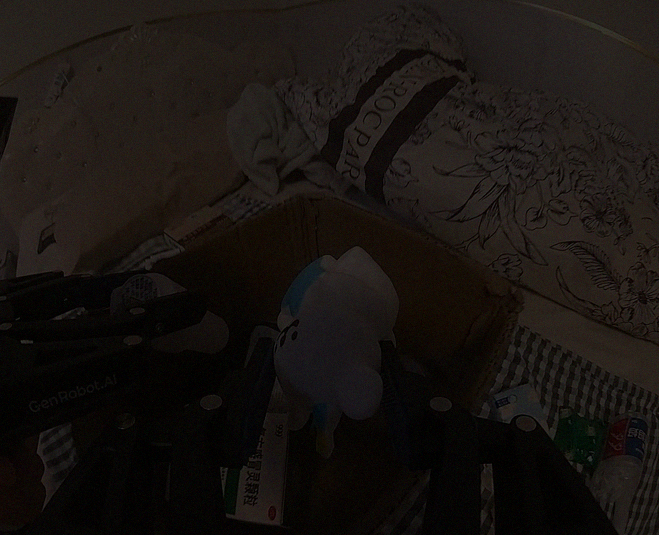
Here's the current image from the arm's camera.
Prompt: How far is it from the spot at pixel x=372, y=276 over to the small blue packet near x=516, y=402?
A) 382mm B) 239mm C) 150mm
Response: B) 239mm

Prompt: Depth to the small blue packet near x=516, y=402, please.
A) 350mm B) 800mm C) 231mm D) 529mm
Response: C) 231mm

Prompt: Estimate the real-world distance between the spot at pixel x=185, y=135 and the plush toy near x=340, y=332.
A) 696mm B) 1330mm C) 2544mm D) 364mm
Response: A) 696mm

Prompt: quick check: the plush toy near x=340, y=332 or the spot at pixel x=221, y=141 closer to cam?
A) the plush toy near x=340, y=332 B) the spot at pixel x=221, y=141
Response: A) the plush toy near x=340, y=332

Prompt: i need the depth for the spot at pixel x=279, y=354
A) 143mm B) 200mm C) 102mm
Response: C) 102mm

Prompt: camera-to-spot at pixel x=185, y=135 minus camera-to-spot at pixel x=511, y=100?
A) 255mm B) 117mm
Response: B) 117mm

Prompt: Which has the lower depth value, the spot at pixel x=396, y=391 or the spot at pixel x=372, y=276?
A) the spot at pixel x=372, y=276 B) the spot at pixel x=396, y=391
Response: B) the spot at pixel x=396, y=391

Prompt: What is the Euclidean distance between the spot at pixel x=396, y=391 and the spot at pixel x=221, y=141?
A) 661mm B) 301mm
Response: A) 661mm

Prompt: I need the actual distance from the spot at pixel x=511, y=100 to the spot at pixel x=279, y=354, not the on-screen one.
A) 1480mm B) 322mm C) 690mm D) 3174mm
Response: C) 690mm

